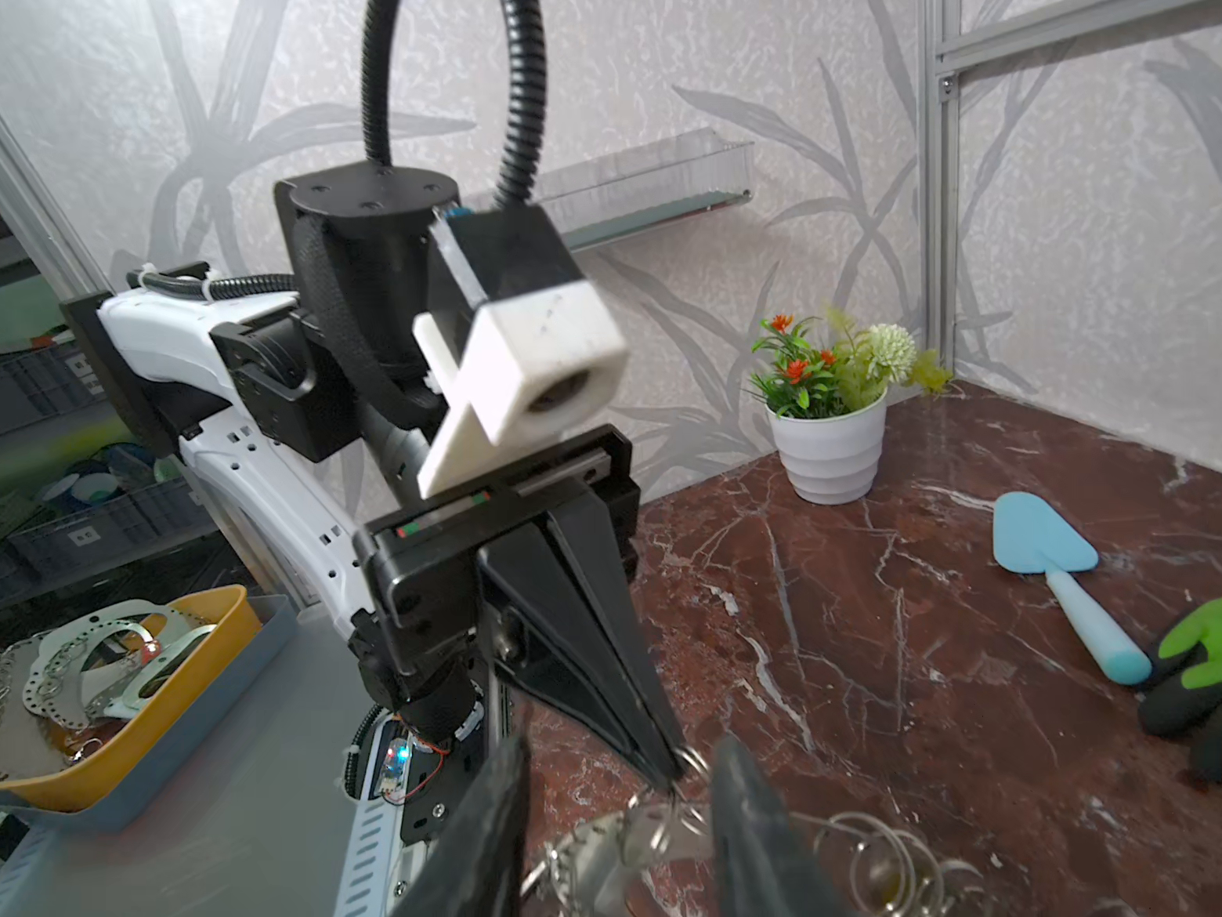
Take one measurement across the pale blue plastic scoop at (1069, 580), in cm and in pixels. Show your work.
True span ≈ 17.8 cm
Edges: (995, 503), (1150, 664)
Span in the image = √((1150 - 995)² + (664 - 503)²) = 223 px
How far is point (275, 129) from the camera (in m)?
0.57
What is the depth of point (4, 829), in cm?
52.3
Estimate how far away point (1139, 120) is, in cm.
50.5
